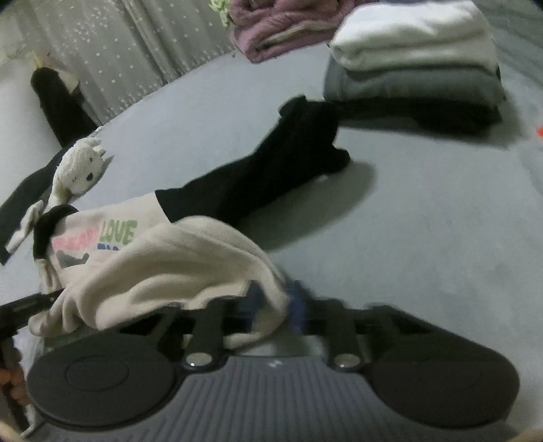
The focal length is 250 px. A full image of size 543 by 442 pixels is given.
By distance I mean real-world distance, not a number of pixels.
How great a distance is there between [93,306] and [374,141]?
11.10 inches

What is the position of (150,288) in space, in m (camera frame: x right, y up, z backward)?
(-0.078, -0.039, -0.143)

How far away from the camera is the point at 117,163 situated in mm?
538

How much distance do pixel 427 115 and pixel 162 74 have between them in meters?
2.298

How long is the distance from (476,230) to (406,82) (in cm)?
15.3

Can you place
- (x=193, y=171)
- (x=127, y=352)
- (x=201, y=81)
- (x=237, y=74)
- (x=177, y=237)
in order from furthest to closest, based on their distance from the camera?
1. (x=201, y=81)
2. (x=237, y=74)
3. (x=193, y=171)
4. (x=177, y=237)
5. (x=127, y=352)

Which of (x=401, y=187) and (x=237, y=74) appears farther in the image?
(x=237, y=74)

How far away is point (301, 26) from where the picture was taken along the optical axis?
1.917ft

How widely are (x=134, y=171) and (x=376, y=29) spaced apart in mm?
461

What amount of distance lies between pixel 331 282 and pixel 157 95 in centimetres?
125.2

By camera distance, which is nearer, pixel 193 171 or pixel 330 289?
pixel 330 289

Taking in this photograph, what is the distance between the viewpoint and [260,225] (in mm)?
210

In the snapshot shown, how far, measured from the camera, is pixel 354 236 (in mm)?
169

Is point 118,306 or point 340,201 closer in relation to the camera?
point 118,306

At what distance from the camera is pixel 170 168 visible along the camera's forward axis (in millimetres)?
362

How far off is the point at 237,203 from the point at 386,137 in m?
0.160

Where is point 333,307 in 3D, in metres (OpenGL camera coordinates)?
(0.022, -0.030, -0.089)

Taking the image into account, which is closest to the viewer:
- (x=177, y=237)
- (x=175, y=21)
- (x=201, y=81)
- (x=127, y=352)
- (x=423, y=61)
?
(x=127, y=352)

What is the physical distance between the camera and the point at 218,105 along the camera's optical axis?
47.9 cm

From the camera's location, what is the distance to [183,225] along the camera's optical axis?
142 millimetres

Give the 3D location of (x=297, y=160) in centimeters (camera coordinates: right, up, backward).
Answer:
(1.9, 5.4, -20.0)

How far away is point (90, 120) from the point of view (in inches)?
72.86

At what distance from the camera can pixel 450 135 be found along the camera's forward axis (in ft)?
0.628
